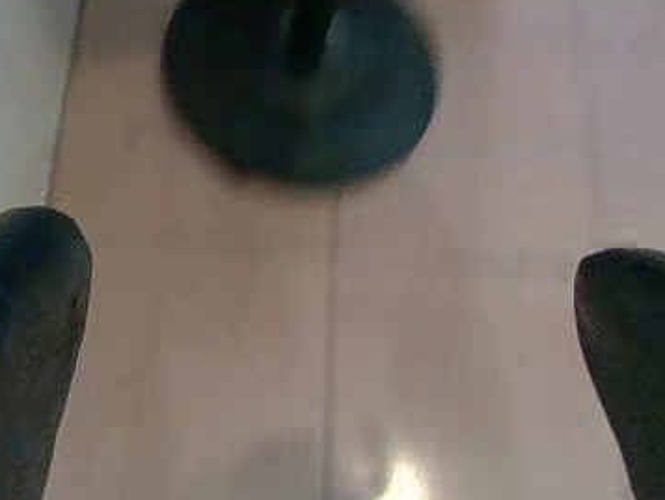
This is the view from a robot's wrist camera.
From the lens, the surface at (56, 165) is about 28.7 in away.
The surface at (559, 122) is at a depth of 32.3 in.
The Euclidean distance from the surface at (203, 166) to the surface at (559, 122) measures 15.0 in.
